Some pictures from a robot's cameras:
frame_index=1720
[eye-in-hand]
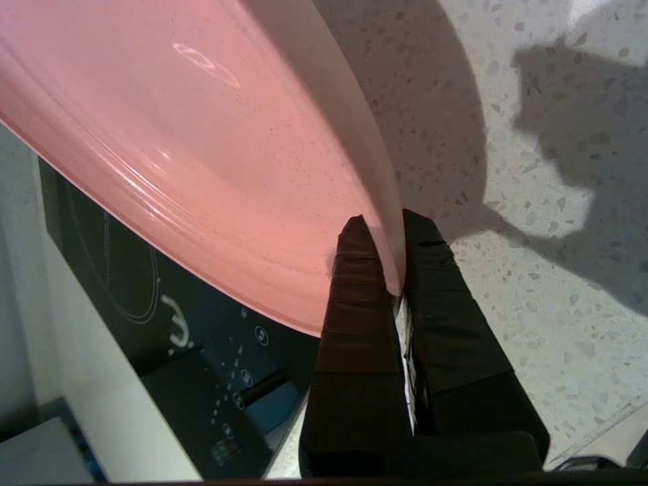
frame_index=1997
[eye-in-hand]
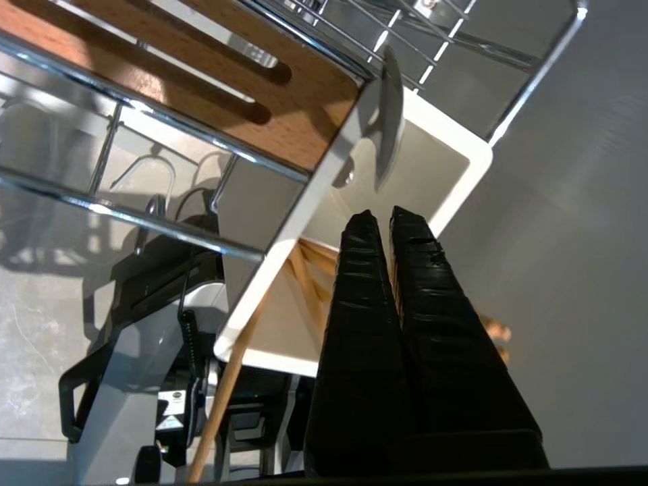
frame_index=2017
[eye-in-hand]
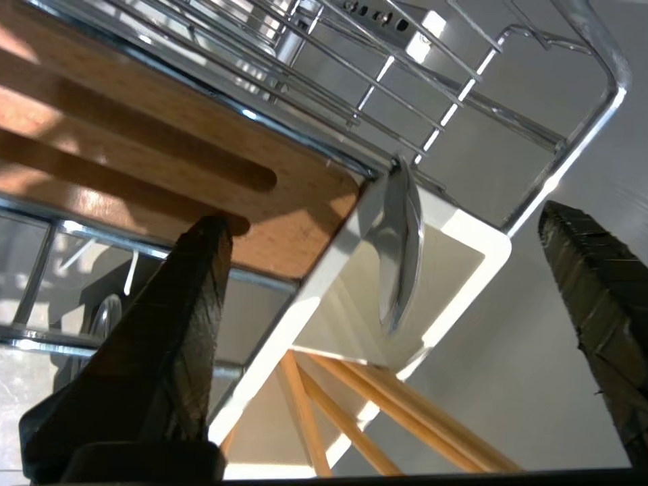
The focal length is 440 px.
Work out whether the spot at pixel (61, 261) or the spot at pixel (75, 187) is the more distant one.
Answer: spot at pixel (61, 261)
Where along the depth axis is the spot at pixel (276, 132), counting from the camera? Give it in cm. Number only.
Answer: 12.4
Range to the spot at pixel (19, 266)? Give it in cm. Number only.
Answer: 74.2
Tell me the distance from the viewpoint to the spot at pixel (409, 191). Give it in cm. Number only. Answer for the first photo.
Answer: 16.7
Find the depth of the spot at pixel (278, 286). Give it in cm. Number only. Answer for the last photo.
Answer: 15.1
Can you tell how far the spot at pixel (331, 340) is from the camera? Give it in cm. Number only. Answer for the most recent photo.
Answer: 18.6
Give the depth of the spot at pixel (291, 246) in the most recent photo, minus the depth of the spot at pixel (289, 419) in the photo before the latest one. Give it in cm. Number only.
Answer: -67.2
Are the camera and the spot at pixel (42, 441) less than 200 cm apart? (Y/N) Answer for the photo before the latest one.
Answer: Y
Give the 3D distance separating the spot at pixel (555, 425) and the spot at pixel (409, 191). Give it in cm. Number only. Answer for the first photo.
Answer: 9.8
